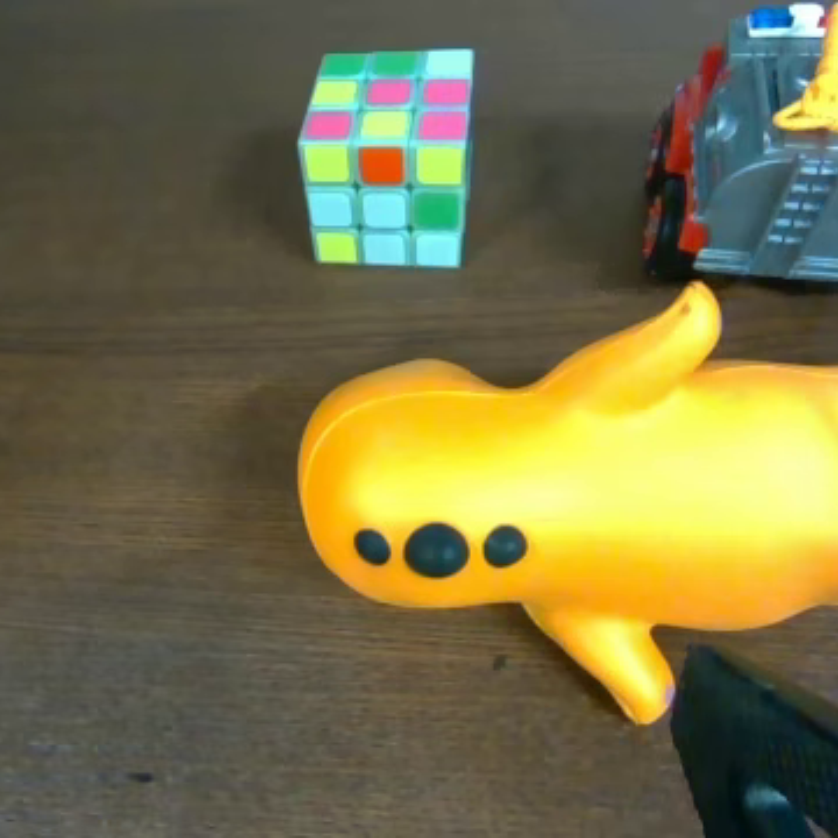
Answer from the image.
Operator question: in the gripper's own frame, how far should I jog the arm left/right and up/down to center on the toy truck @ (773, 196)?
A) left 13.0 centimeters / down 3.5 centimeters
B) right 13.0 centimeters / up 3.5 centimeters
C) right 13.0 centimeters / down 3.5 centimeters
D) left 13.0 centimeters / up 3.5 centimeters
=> B
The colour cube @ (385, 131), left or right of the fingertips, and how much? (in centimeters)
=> right 2.0 centimeters
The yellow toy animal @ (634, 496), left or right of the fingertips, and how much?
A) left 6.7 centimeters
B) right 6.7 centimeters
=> B
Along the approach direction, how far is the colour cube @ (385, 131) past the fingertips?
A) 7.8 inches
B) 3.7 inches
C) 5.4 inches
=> A
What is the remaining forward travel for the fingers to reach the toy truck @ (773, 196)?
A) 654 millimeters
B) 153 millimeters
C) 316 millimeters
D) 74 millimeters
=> B
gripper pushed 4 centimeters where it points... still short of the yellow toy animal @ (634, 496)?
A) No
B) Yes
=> B
